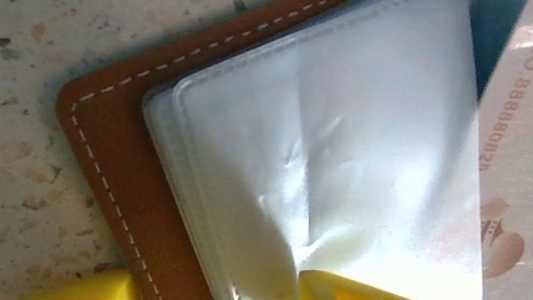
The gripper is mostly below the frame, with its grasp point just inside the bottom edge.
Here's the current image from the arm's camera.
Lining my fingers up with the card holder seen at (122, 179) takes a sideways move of 1.6 centimeters left.
